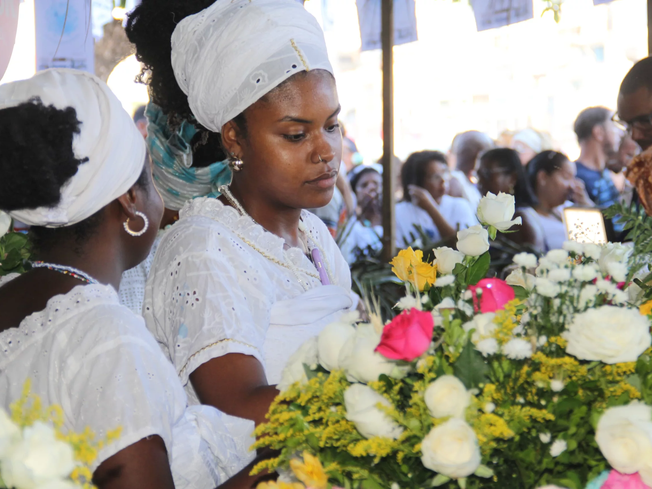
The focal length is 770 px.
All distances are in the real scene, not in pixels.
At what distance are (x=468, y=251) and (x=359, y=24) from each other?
3.59 meters

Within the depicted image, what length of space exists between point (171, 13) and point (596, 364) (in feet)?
4.95

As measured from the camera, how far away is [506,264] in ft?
13.1

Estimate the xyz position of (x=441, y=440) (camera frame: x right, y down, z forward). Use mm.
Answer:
(128, 217, 848)

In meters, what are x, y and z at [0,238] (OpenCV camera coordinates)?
(-0.87, -0.02, 2.05)

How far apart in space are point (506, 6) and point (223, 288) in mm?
3316

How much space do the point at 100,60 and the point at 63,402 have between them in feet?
11.6

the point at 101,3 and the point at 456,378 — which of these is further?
the point at 101,3

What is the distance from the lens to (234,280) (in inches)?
64.1

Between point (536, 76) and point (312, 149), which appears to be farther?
point (536, 76)

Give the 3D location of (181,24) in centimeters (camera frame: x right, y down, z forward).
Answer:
(-34, -52, 183)

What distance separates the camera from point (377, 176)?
6.11 m

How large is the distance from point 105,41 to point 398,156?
7.20 meters

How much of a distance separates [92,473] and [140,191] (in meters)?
0.59

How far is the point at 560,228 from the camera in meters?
4.55

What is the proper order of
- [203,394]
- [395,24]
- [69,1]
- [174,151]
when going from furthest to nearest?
[395,24] > [69,1] > [174,151] > [203,394]

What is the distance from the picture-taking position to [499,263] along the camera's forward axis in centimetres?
397

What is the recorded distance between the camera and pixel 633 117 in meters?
3.78

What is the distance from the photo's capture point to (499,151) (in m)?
4.94

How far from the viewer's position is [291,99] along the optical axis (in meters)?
1.73

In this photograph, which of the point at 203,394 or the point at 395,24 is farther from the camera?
the point at 395,24

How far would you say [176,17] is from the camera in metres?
2.01

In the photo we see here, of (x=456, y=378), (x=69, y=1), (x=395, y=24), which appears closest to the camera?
(x=456, y=378)
